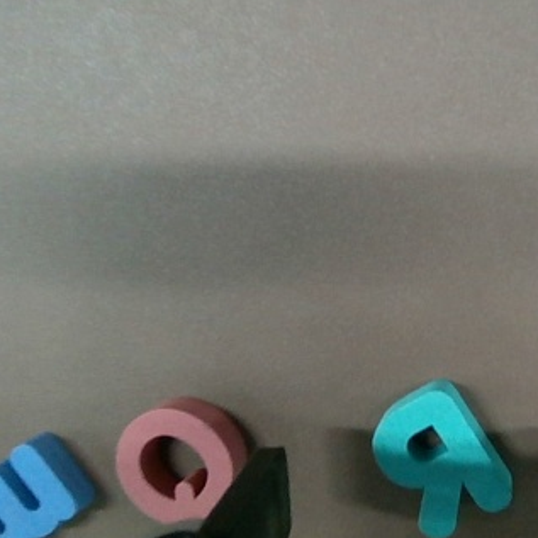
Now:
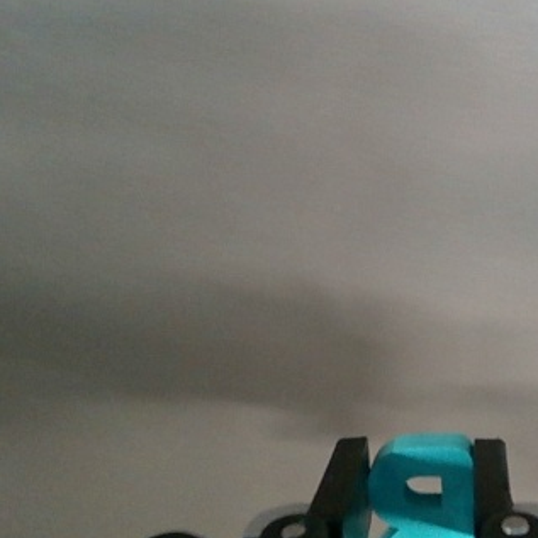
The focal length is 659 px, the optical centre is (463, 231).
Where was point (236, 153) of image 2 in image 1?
out of view
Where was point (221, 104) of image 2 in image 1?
out of view
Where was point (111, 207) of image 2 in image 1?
out of view
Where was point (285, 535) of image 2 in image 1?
on the gripper
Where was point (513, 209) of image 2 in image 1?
out of view
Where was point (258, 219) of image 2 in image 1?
out of view
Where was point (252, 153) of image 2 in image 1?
out of view
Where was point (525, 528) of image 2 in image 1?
on the gripper
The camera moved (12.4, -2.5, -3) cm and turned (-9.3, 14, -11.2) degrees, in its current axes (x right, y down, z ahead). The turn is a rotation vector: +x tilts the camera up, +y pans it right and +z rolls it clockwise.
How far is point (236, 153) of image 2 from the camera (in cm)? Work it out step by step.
Same point in image 1: out of view, so can't triangulate
Estimated depth ≈ 18.0 cm
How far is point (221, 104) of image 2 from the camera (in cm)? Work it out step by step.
Same point in image 1: out of view, so can't triangulate
Estimated depth ≈ 17.6 cm
